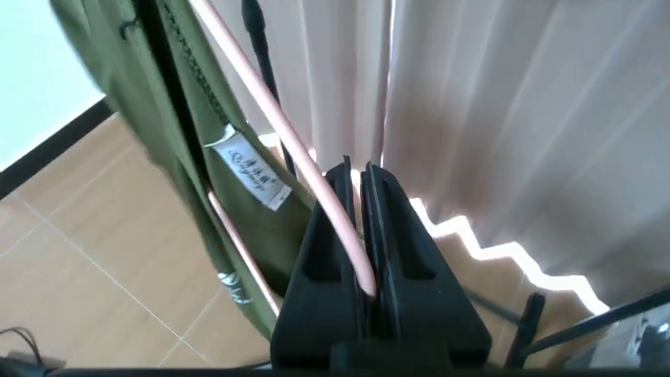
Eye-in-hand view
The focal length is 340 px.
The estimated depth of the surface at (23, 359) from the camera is 41 inches.
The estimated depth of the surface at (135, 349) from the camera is 40 inches.
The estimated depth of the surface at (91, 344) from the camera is 41 inches.
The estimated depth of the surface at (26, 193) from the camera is 53 inches.
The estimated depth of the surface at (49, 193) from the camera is 52 inches.
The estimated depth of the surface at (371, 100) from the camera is 30 inches.
